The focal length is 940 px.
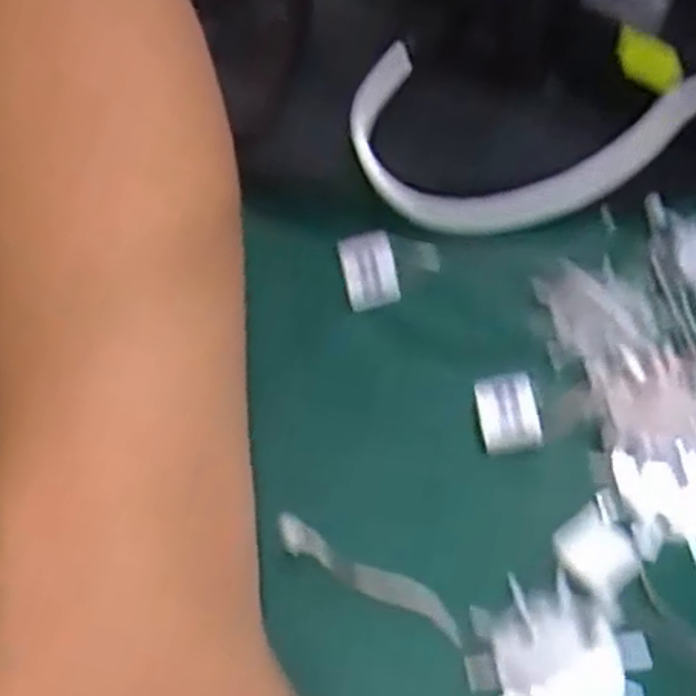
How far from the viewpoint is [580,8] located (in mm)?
320

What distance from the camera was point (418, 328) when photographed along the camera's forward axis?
0.927ft

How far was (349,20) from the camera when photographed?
334 millimetres

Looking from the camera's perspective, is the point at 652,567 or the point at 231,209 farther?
the point at 231,209

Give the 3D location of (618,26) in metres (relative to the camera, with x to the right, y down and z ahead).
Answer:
(0.089, -0.105, 0.319)

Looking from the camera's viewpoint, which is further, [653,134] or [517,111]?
[517,111]

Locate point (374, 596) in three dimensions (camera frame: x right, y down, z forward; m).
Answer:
(0.006, 0.061, 0.225)

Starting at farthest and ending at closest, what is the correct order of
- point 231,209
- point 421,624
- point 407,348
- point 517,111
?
point 517,111 → point 407,348 → point 231,209 → point 421,624

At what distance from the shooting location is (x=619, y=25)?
0.319 metres

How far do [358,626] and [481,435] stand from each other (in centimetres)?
6.3

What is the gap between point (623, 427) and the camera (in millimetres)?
251

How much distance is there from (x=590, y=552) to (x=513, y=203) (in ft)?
0.314

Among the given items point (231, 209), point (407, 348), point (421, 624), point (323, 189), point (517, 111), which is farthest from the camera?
point (517, 111)

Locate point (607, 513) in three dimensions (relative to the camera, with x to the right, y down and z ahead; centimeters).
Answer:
(6.7, 4.3, 23.8)

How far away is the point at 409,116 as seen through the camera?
0.346 metres

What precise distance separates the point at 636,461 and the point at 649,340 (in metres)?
0.038

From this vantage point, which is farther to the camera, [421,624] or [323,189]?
[323,189]

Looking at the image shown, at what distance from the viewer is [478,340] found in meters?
0.276

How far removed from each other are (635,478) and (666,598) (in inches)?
1.34

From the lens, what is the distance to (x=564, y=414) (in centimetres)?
25.5

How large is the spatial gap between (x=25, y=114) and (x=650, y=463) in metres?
0.190

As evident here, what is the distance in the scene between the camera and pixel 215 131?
10.50 inches

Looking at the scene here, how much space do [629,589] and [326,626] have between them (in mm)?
74
